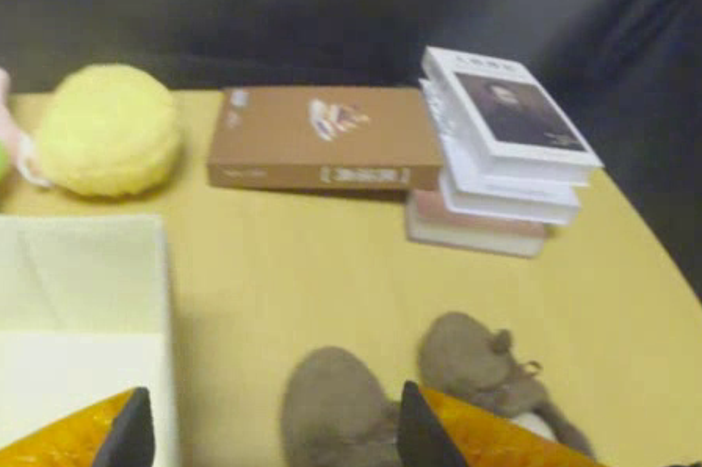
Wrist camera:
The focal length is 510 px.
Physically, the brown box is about 258mm in length.
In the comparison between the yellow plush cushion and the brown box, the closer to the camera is the yellow plush cushion.
